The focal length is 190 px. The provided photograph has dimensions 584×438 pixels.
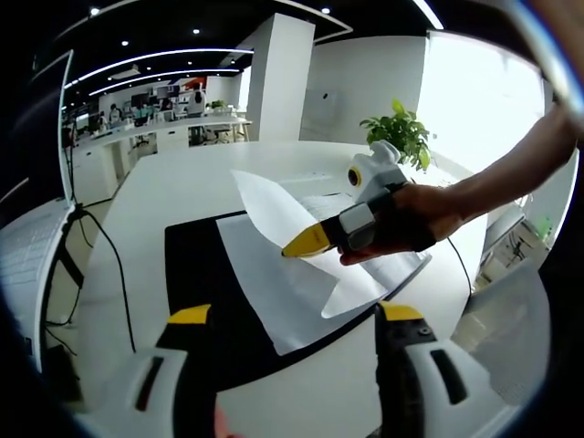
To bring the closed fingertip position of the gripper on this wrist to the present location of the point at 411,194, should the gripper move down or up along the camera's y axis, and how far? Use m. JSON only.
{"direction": "up", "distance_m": 0.087}

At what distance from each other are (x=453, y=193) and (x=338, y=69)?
3554 mm

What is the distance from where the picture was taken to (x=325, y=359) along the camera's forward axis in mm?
180

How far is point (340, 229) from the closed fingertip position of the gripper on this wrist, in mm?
100

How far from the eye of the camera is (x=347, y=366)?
0.173 metres

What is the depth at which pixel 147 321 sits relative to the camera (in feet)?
0.569

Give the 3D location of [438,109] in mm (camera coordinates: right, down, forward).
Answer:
(1823, -1401, 1623)

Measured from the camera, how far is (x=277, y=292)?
25.7 cm

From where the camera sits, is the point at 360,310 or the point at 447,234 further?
the point at 360,310

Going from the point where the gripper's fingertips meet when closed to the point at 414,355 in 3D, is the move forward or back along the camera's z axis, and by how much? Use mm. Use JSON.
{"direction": "back", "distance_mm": 67}

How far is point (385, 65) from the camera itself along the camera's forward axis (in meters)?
1.906

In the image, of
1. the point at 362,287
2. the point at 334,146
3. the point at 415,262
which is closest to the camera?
the point at 362,287

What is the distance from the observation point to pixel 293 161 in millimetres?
782

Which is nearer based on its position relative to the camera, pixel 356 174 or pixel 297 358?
pixel 297 358

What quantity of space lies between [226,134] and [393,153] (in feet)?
14.081

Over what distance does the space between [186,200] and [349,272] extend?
413 millimetres

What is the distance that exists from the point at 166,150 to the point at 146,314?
2.275 metres

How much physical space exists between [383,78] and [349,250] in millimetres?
3049

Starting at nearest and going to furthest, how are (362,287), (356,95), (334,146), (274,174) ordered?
(362,287), (274,174), (334,146), (356,95)

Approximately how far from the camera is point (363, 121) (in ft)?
2.606

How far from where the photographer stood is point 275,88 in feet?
7.748

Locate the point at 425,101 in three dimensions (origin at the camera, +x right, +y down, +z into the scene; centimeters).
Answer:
(171.1, -153.9, 172.4)

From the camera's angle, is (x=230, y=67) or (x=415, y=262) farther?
(x=230, y=67)

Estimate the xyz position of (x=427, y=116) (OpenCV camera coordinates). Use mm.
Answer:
(1724, -1339, 1790)

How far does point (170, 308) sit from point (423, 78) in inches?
120.72

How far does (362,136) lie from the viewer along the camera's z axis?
2662 millimetres

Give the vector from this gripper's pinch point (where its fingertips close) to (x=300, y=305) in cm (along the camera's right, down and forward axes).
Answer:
(0.4, 5.7, 12.7)
